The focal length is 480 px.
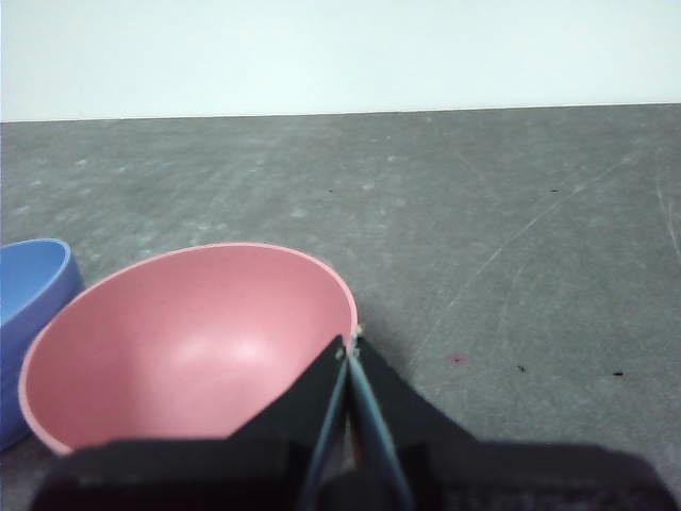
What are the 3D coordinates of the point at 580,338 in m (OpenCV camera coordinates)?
(0.145, 0.053, 0.302)

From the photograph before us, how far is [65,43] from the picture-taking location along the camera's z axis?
2.596 ft

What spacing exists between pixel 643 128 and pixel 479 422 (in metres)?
0.52

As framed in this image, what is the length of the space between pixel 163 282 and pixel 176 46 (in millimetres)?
641

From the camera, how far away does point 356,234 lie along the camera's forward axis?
1.430 feet

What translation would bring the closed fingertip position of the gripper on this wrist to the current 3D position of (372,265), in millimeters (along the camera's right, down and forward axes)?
(20, -16, 257)

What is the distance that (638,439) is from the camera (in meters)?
0.24

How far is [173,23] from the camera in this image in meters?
0.75

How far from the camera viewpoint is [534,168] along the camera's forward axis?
0.53 m

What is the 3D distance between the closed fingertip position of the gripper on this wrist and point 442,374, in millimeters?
170

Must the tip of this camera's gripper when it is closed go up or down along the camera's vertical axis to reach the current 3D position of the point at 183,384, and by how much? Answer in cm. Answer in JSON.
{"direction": "down", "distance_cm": 4.2}

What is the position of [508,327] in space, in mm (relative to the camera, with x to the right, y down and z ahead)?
(104, 48, 316)

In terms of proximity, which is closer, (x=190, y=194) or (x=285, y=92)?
(x=190, y=194)

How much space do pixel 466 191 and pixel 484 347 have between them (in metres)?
0.23

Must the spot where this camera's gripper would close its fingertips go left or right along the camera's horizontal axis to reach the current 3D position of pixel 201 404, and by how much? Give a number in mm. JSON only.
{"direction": "left", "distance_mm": 75}

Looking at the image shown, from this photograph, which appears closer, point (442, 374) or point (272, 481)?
point (272, 481)

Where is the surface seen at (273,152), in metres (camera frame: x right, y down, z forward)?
(-0.100, -0.135, 0.637)

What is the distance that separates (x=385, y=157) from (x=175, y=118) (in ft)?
1.38

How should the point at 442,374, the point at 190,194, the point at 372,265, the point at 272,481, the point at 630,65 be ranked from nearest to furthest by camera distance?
1. the point at 272,481
2. the point at 442,374
3. the point at 372,265
4. the point at 190,194
5. the point at 630,65

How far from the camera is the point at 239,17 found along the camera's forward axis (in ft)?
2.38

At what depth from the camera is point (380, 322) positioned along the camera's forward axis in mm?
330

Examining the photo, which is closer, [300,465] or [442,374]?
[300,465]

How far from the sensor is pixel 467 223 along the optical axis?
436 millimetres

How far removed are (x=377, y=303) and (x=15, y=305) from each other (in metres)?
0.24

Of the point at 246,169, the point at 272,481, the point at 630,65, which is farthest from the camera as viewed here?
the point at 630,65

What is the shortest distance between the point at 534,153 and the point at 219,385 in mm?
459

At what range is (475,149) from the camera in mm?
590
